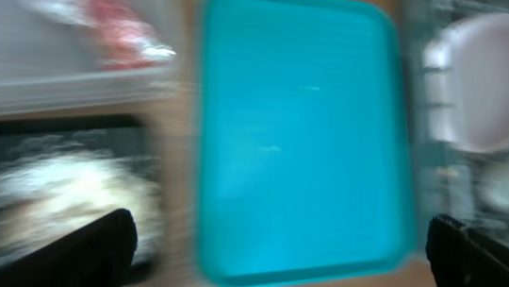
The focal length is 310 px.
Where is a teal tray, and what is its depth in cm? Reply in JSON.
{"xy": [305, 206], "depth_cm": 42.9}
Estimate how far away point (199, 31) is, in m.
0.433
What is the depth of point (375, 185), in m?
0.466
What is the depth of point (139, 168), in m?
0.377
